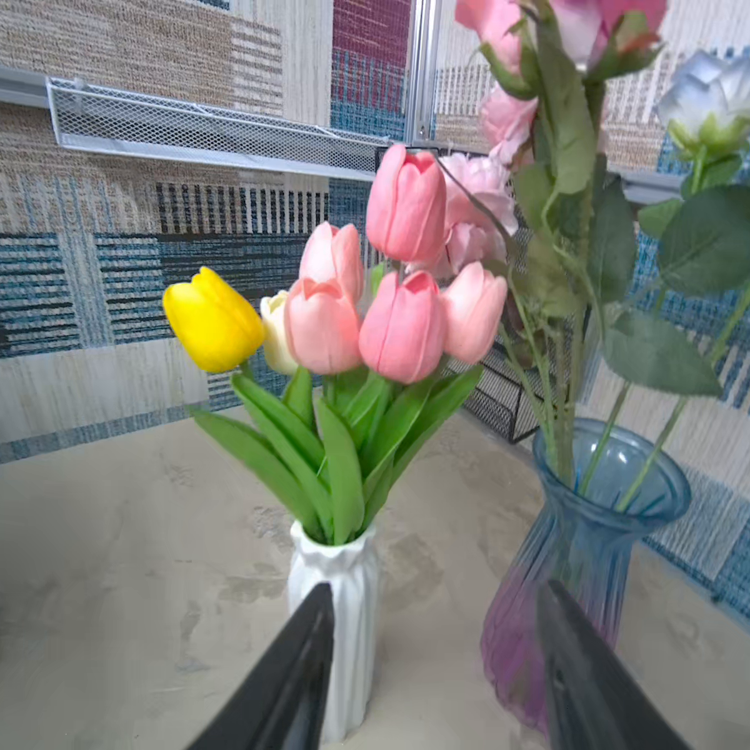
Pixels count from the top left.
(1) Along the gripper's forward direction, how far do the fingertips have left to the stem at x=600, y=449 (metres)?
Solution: approx. 0.202 metres
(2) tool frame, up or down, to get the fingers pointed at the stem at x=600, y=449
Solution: down
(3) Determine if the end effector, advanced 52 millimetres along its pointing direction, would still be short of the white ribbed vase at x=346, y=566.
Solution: yes
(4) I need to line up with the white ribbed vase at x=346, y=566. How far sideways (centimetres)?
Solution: 5.6 centimetres left
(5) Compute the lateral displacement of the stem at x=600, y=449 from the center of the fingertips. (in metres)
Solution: 0.123 metres right
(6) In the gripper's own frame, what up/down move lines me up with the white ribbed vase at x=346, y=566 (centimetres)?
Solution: 12.2 centimetres down
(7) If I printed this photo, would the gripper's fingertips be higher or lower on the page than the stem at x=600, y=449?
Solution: lower
